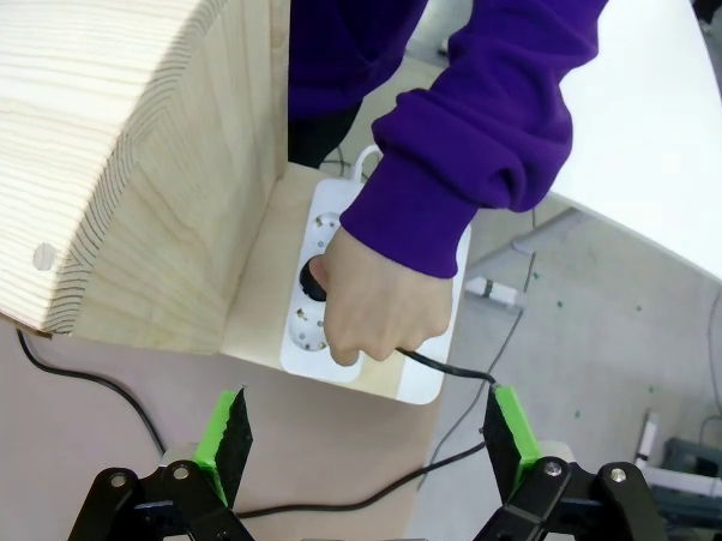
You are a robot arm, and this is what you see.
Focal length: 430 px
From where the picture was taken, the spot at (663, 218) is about 0.58 metres away.
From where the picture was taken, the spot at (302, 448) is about 0.41 metres away.
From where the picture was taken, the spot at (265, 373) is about 0.43 metres away.
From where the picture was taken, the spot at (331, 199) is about 0.39 metres away.
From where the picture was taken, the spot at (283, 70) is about 0.28 metres away.
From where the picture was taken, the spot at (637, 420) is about 1.44 metres away.
